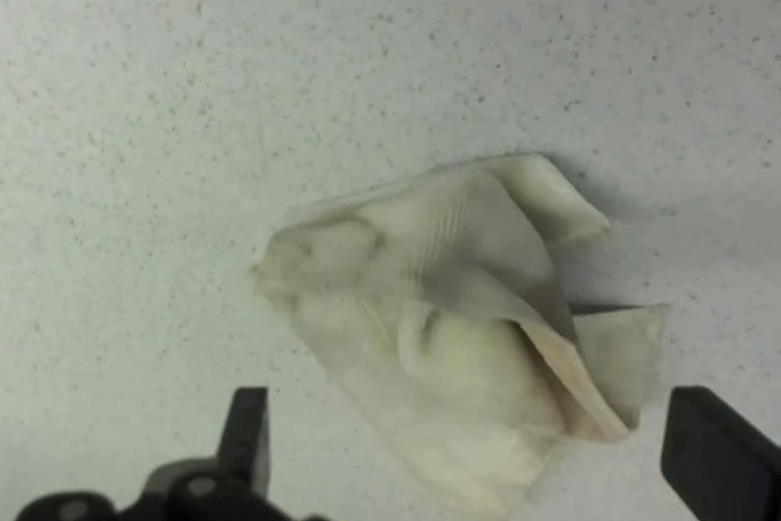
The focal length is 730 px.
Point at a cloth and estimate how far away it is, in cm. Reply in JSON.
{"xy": [449, 356], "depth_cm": 28.3}
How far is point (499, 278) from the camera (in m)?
0.272
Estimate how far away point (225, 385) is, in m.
0.379
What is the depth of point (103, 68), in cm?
27.9
